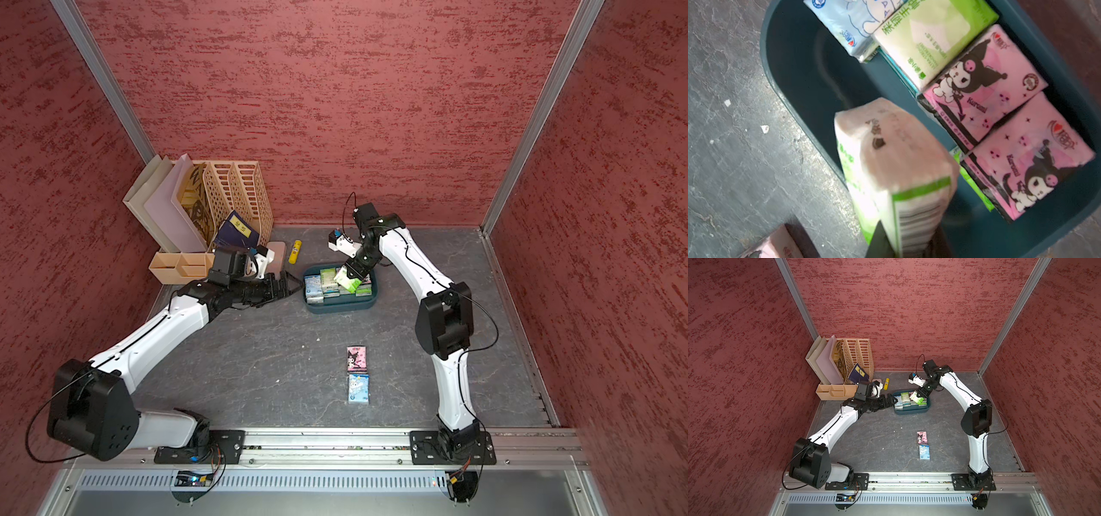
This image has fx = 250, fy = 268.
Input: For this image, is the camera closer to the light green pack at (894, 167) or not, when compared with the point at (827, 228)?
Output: Yep.
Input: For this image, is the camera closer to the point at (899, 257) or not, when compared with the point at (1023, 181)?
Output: Yep.
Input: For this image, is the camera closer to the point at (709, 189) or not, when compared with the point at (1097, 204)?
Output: Nope.
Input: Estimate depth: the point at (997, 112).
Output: Approximately 16.5 cm.
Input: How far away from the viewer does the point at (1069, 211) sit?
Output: Approximately 16.8 cm.
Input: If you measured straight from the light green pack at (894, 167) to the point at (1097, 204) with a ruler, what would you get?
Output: Approximately 15.6 cm.
